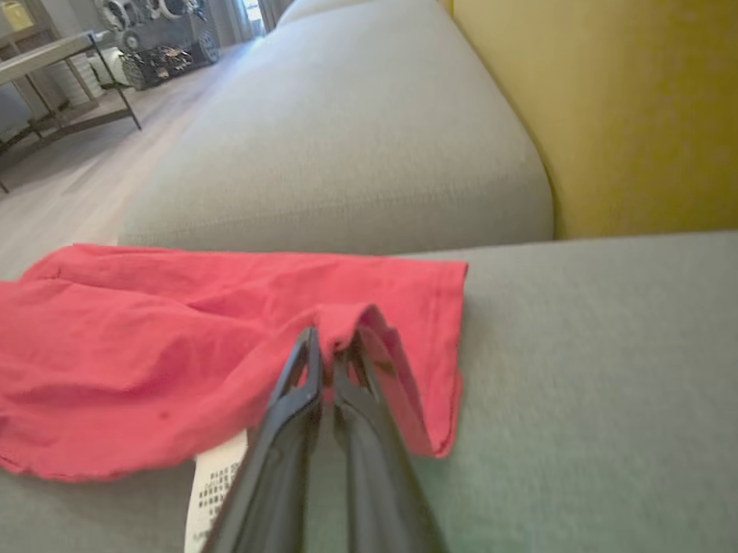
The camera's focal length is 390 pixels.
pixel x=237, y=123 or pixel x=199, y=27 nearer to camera pixel x=237, y=123
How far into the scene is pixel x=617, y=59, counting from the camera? 13.6 in
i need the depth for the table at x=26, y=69 57.7 in
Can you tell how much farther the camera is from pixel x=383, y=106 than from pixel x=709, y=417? 15.0 in
